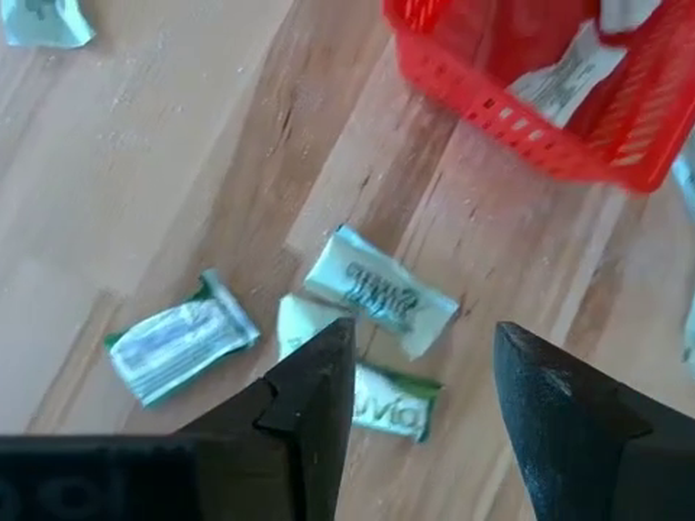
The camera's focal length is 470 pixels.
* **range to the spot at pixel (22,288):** 20 centimeters
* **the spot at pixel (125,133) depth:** 20 centimeters
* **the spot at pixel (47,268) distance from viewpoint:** 20 centimeters
